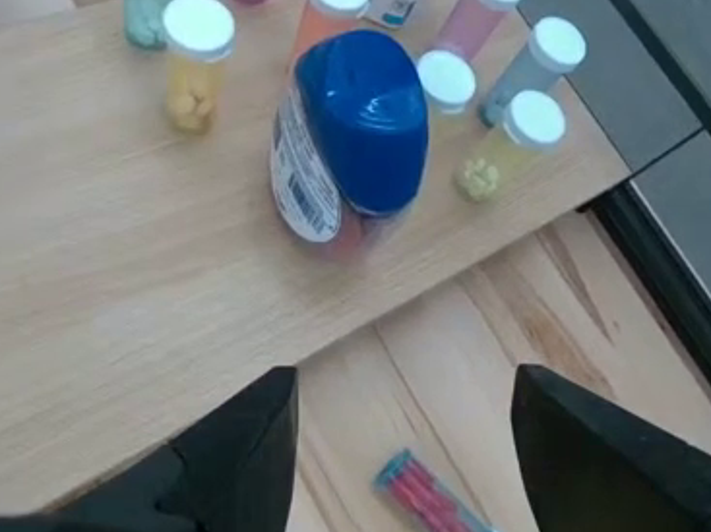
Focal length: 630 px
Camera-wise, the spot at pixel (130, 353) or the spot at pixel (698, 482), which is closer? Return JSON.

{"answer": "spot at pixel (698, 482)"}

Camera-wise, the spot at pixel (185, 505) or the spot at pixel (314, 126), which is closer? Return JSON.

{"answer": "spot at pixel (185, 505)"}

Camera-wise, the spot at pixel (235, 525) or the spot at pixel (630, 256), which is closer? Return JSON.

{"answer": "spot at pixel (235, 525)"}

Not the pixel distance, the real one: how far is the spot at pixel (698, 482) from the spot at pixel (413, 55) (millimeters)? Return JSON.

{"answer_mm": 315}

